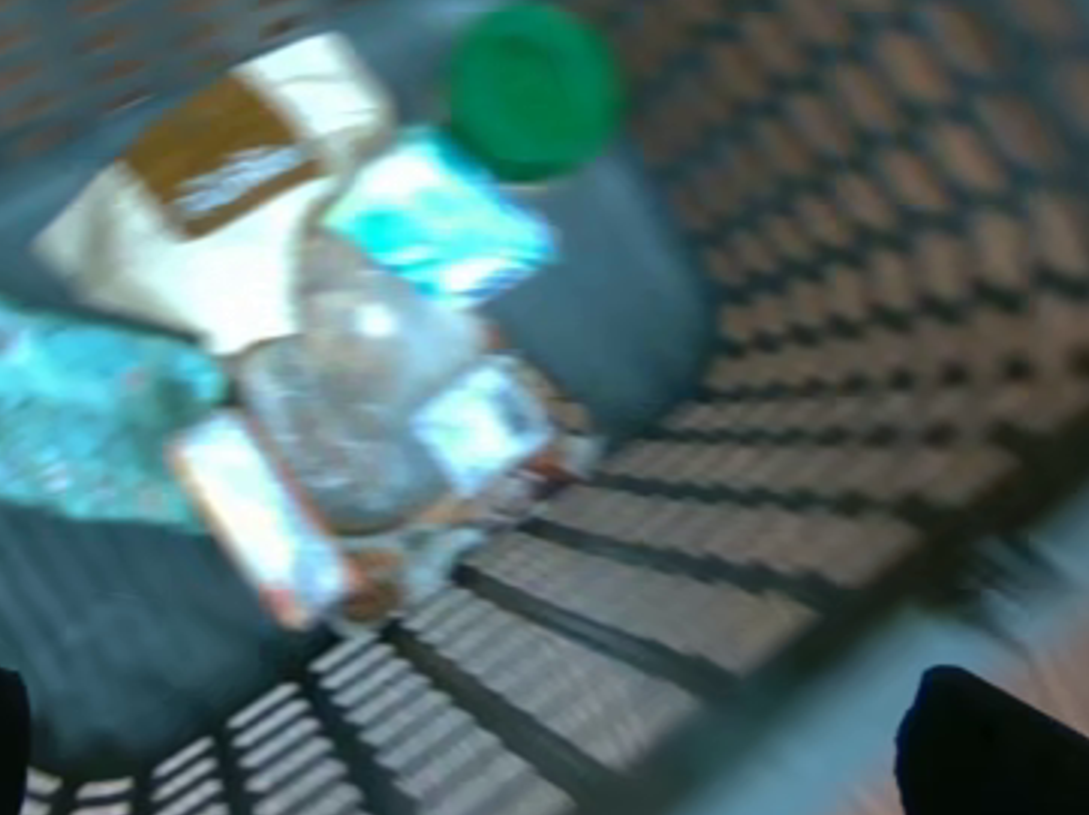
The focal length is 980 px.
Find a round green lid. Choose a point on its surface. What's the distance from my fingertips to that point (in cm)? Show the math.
Where the fingertips would meet: at (444, 709), depth: about 9.5 cm
Round green lid: at (527, 73), depth: about 37.7 cm
Ahead = object depth - fingertip depth = 37.7 - 9.5 = 28.2 cm
Right of the fingertips: about 2.9 cm
Down from the fingertips: about -14.5 cm
Straight-line distance = sqrt(ahead^2 + right^2 + down^2) = sqrt(28.2^2 + 2.9^2 + (-14.5)^2) = 31.8 cm
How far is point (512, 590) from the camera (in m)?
0.340
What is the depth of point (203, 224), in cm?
37.0
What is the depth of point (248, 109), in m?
0.401
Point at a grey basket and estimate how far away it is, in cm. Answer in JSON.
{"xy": [955, 305], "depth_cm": 33.1}
